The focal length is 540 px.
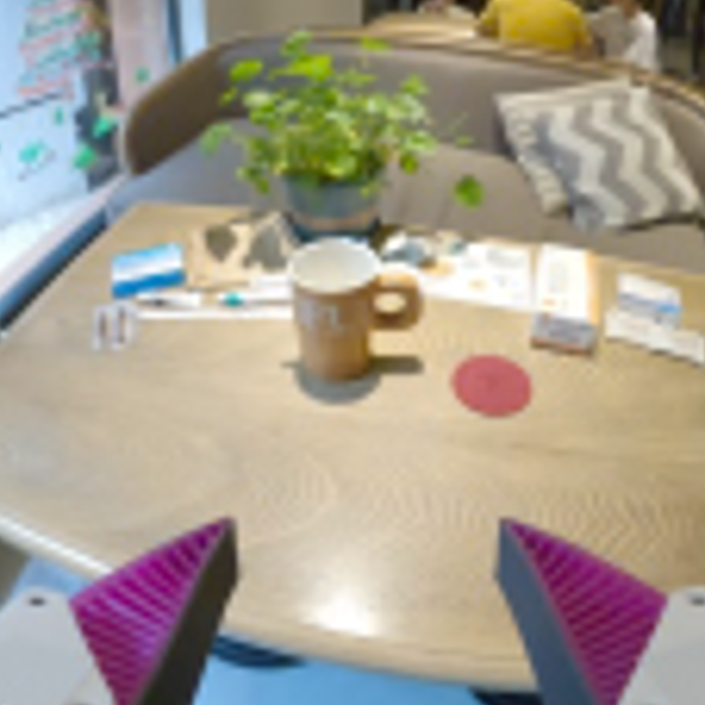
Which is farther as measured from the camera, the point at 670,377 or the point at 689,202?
the point at 689,202

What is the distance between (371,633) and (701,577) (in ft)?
1.002

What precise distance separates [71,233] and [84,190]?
197 millimetres

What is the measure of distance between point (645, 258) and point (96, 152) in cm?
163.3

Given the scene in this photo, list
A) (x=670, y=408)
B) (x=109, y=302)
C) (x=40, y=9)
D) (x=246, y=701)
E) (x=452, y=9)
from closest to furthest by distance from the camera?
(x=670, y=408)
(x=109, y=302)
(x=246, y=701)
(x=40, y=9)
(x=452, y=9)

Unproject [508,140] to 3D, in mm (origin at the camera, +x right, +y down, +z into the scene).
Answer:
(472, -641, 1521)

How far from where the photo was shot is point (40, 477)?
0.483 metres

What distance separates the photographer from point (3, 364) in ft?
1.974

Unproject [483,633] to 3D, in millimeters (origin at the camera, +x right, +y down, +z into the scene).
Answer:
(101, 224, 382)

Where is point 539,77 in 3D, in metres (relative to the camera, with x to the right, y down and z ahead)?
(0.557, -0.816, 1.413)

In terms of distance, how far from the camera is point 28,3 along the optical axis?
40.45 inches

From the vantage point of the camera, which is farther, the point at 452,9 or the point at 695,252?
the point at 452,9

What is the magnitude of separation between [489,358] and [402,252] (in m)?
0.237

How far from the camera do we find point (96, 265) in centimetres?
76.1

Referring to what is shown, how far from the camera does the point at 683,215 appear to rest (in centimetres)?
124.4

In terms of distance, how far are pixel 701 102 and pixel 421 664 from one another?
5.452 feet

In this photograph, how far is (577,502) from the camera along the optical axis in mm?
468

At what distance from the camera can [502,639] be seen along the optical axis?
37.7 cm

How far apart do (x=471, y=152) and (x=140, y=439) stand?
1.362 meters

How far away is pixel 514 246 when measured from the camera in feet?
2.602

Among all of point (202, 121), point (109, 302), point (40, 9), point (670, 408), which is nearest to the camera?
point (670, 408)

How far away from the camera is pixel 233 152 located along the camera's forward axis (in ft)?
4.922

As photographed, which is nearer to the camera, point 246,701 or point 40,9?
point 246,701
